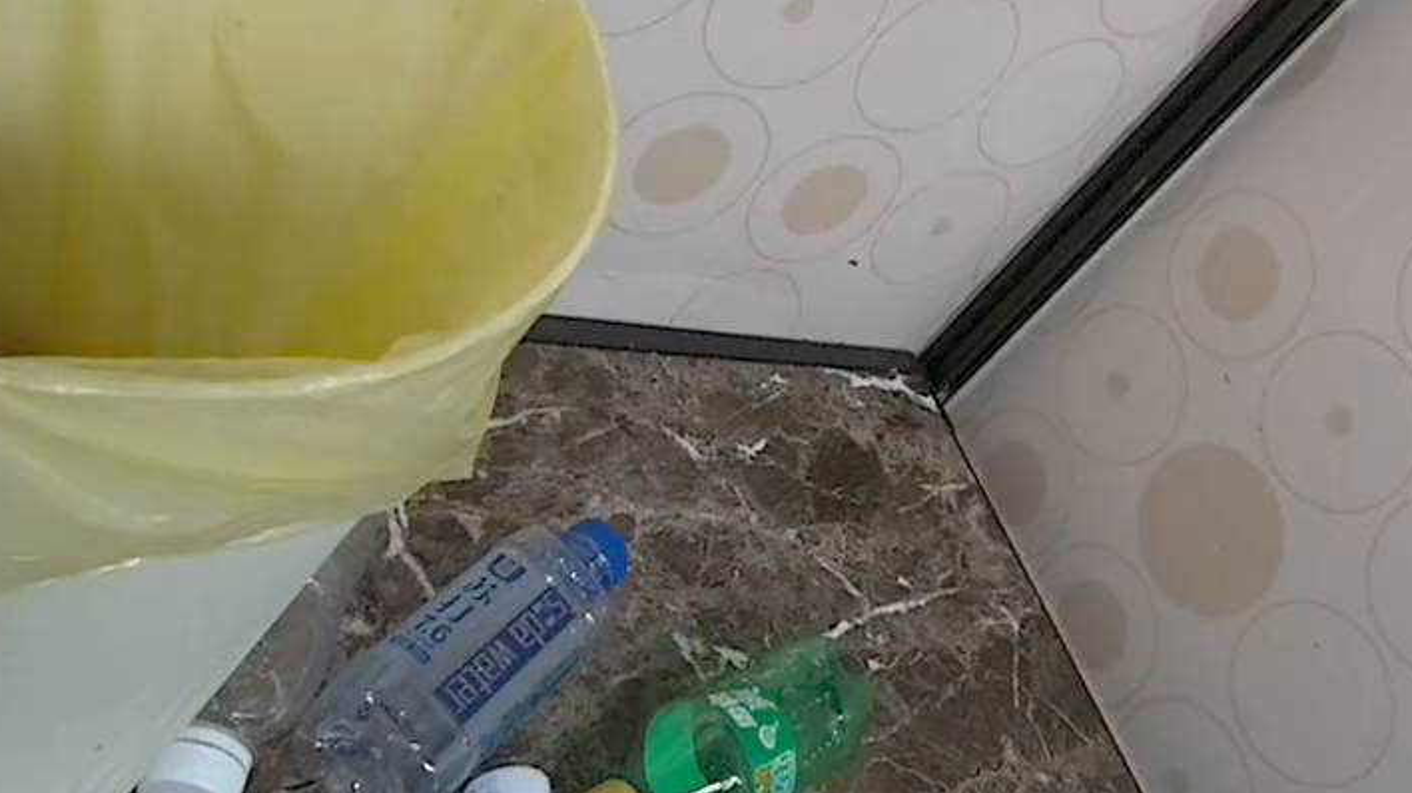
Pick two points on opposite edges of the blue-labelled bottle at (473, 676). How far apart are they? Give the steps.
Real span ~ 5.5 cm
Edges: (413, 616), (522, 725)
Span in pixels = sqrt((522 - 413)**2 + (725 - 616)**2) = 154 px
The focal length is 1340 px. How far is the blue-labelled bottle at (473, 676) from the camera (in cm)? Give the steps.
Distance = focal length * real span / span in pixels = 1340 * 5.5 / 154 = 47.9 cm
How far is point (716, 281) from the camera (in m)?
0.840
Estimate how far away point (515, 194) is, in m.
0.345
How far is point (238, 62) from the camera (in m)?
0.418
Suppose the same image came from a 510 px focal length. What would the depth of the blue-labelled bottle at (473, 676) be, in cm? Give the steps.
Distance = focal length * real span / span in pixels = 510 * 5.5 / 154 = 18.2 cm
